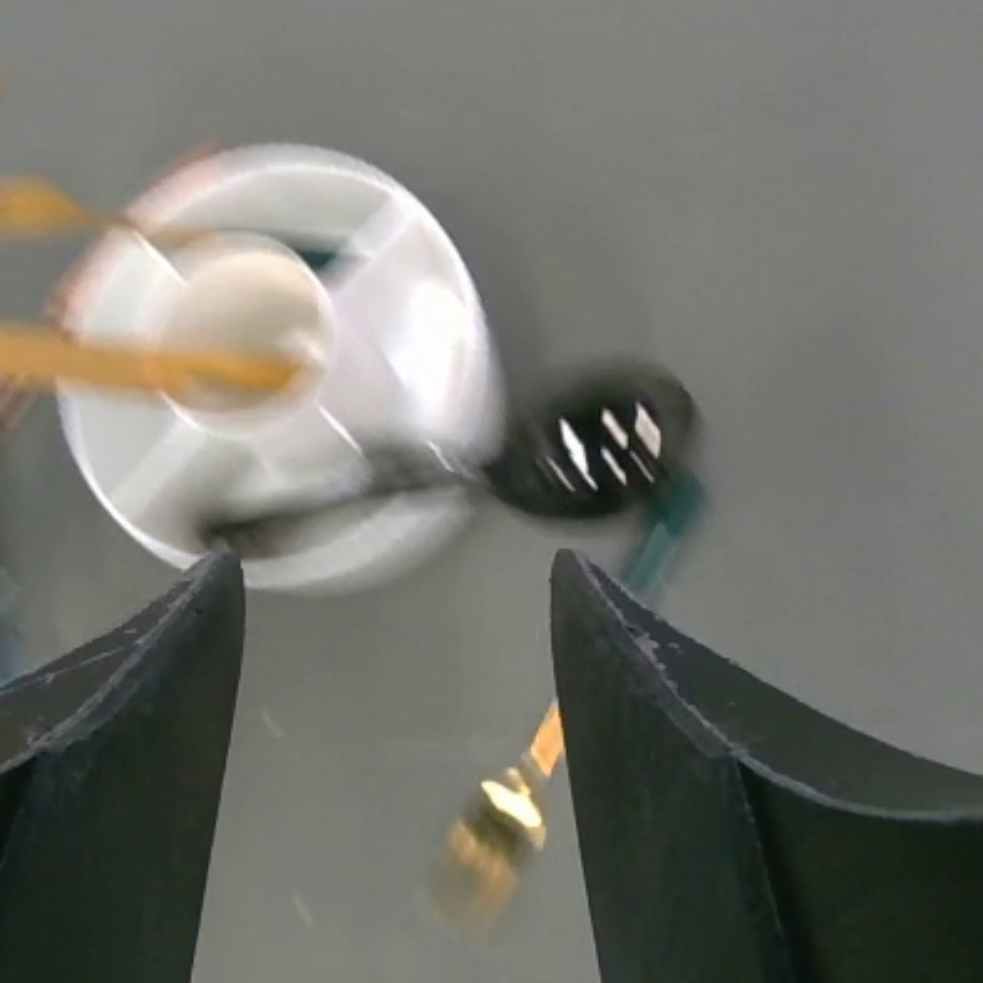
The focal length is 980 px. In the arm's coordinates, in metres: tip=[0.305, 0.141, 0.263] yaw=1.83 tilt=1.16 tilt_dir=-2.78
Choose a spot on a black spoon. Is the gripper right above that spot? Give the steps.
Black spoon: pixel (594, 448)
Spot straight below the gripper: (540, 655)
Gap right in the picture: about 0.028 m
Gap up in the picture: about 0.054 m
Picture right, in the arm's axes = (cos(yaw), sin(yaw)) = (cos(1.83), sin(1.83)) = (-0.256, 0.967)
Picture up, in the arm's axes = (-sin(yaw), cos(yaw)) = (-0.967, -0.256)
Move = gap right * picture right + gap up * picture up = 0.028 * (-0.256, 0.967) + 0.054 * (-0.967, -0.256) = (-0.059, 0.013) m
Goal = tip + move = (0.305, 0.141) + (-0.059, 0.013) = (0.246, 0.154) m
Distance to move = sqrt((-0.059)^2 + 0.013^2) = 0.060 m
Lined up (within 0.02 m)? 0.060 >= 0.02, so no
